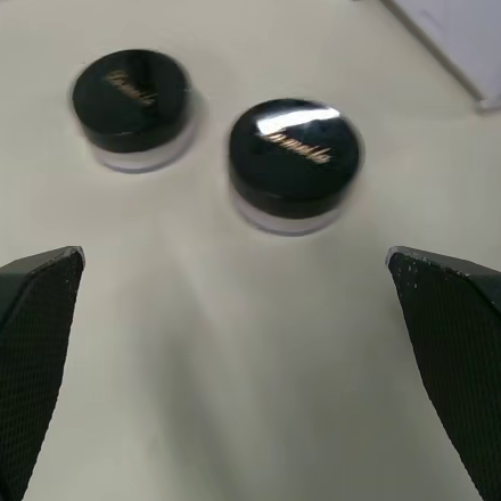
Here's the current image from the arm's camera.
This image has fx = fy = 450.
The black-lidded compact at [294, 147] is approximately 5 cm in width.
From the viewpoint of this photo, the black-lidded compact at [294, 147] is 17 cm away.
